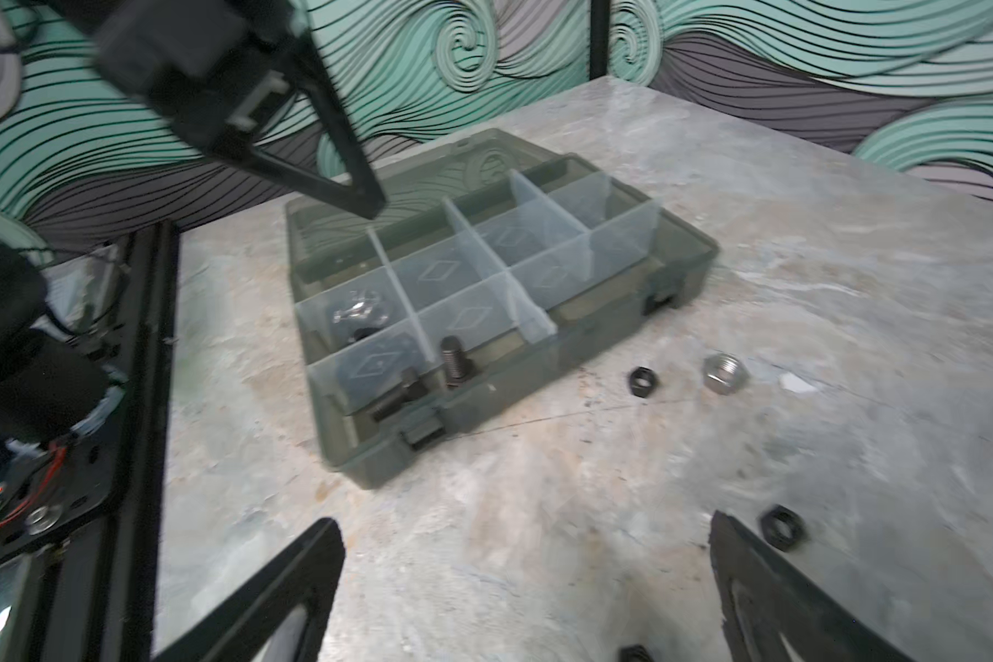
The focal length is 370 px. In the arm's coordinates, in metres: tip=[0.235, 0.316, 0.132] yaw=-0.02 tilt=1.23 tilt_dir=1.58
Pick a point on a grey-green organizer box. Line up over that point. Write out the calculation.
Grey-green organizer box: at (468, 258)
Spot straight below the gripper: (538, 620)
Error right in the image ≈ -0.050 m
Error up in the image ≈ 0.234 m
Image right, in the arm's axes = (cos(yaw), sin(yaw)) = (cos(-0.02), sin(-0.02)) = (1.000, -0.020)
Image up, in the arm's axes = (-sin(yaw), cos(yaw)) = (0.020, 1.000)
Move = error right × image right + error up × image up = -0.050 × (1.000, -0.020) + 0.234 × (0.020, 1.000) = (-0.045, 0.235) m
Target = tip + move = (0.235, 0.316) + (-0.045, 0.235) = (0.190, 0.551) m
Length of the move = √((-0.045)² + 0.235²) = 0.239 m
Lined up before the move (within 0.02 m)? 0.239 ≥ 0.02, so no
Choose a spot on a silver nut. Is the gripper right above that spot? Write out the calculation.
Silver nut: at (725, 373)
Spot straight below the gripper: (538, 620)
Error right in the image ≈ 0.133 m
Error up in the image ≈ 0.124 m
Image right, in the arm's axes = (cos(yaw), sin(yaw)) = (cos(-0.02), sin(-0.02)) = (1.000, -0.020)
Image up, in the arm's axes = (-sin(yaw), cos(yaw)) = (0.020, 1.000)
Move = error right × image right + error up × image up = 0.133 × (1.000, -0.020) + 0.124 × (0.020, 1.000) = (0.135, 0.121) m
Target = tip + move = (0.235, 0.316) + (0.135, 0.121) = (0.370, 0.437) m
Length of the move = √(0.135² + 0.121²) = 0.181 m
Lined up (within 0.02 m)? 0.181 ≥ 0.02, so no
